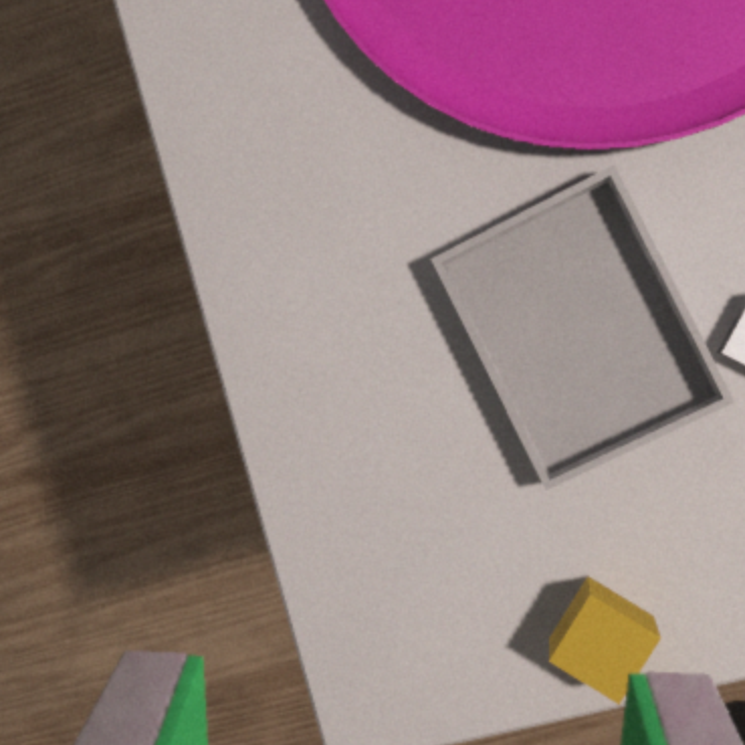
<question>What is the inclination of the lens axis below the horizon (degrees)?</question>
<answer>80 deg</answer>
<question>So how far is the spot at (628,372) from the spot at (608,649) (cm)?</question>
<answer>11.4 cm</answer>
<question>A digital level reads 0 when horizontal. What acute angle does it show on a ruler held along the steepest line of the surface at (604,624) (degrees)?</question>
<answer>0 deg</answer>
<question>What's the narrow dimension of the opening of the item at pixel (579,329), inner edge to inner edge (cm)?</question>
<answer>7.7 cm</answer>
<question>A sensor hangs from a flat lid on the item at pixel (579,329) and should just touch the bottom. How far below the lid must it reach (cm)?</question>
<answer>1.8 cm</answer>
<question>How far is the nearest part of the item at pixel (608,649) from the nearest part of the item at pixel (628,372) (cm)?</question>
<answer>4.4 cm</answer>
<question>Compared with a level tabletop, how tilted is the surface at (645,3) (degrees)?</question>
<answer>0 deg</answer>
